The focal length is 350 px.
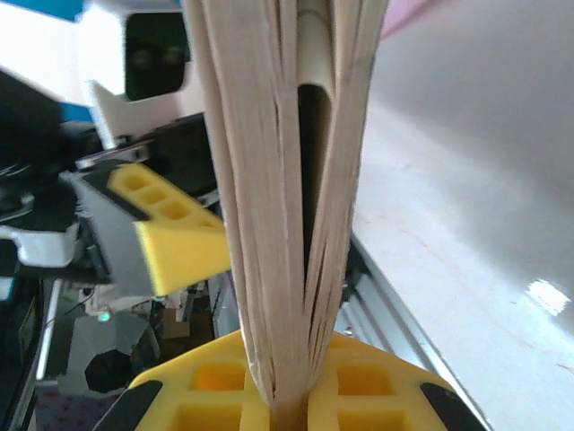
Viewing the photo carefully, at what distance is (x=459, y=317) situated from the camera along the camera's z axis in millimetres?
254

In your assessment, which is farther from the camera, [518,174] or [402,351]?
[402,351]

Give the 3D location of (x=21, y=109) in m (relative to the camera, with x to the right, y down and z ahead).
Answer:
(-0.148, -0.060, 0.197)

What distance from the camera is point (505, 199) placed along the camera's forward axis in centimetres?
23.1

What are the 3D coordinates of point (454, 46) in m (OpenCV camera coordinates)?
(0.139, -0.139, 0.287)

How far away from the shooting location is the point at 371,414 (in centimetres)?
5.9

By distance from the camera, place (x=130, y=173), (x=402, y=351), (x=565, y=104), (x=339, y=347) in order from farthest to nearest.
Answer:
(x=402, y=351), (x=565, y=104), (x=130, y=173), (x=339, y=347)

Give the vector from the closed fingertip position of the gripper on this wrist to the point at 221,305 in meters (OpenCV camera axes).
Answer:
(-0.164, 0.195, 0.800)

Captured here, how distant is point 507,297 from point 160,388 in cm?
23.0

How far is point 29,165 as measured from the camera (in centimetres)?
21.3

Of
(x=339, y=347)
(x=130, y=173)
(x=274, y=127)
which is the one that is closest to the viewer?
(x=274, y=127)

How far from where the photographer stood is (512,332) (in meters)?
0.217

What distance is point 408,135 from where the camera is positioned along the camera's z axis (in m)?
0.327

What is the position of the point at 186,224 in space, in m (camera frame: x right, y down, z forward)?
(-0.037, 0.003, 0.133)

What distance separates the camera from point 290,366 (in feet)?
0.204

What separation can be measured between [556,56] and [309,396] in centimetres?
25.1

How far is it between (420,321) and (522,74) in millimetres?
194

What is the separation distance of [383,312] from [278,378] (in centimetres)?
29.1

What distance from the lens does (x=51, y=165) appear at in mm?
222

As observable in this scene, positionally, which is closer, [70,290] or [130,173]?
[130,173]

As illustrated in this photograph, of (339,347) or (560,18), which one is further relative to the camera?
(560,18)

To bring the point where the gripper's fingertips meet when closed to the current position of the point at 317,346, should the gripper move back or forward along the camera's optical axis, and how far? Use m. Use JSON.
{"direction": "back", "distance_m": 0.030}

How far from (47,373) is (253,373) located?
915 millimetres

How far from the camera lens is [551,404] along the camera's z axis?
193mm

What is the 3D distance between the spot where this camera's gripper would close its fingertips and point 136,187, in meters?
0.097

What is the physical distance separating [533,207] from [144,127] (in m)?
0.241

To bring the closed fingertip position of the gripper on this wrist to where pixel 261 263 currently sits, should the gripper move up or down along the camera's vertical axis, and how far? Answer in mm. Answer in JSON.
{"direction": "up", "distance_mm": 26}
